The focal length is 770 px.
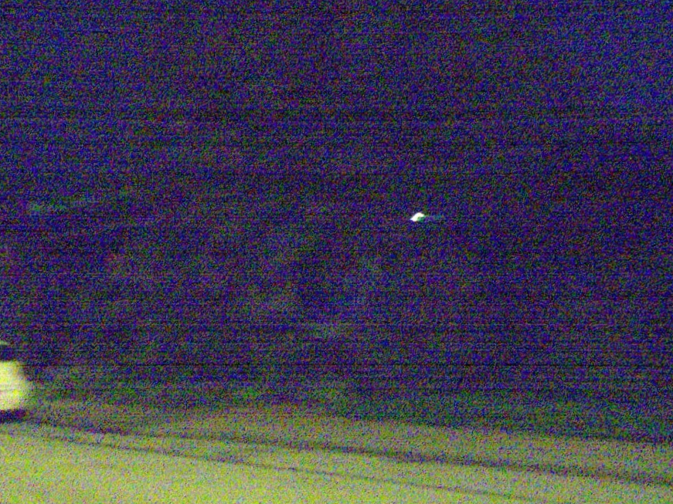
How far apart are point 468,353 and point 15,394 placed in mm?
7085

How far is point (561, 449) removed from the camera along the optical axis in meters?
8.39

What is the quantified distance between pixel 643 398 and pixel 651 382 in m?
0.71

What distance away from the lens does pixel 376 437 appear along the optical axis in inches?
381

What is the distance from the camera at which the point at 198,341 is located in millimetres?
13645

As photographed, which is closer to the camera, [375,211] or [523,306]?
[375,211]

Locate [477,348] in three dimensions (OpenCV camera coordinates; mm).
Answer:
(2137, 1424, 11656)

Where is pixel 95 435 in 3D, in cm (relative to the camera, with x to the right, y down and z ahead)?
(-361, 267, 1127)

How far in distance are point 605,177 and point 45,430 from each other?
1374cm

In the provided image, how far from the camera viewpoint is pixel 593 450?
8320mm

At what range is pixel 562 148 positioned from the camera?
13.8 m

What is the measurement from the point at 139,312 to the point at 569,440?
9511 mm

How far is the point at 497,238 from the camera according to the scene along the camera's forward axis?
16391mm

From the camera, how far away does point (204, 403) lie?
12850 mm

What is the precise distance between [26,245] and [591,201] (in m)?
20.3

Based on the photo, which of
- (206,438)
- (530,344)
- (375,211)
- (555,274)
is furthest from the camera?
(555,274)

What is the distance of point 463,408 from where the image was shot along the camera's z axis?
33.5 feet

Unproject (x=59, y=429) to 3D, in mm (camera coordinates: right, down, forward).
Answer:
(-4438, 2764, 12041)

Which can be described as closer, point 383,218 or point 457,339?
point 457,339

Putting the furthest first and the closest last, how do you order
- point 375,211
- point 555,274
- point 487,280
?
point 555,274 > point 487,280 > point 375,211

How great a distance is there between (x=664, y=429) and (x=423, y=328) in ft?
11.8

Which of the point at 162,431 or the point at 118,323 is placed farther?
the point at 118,323

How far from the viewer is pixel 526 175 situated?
11.8 meters
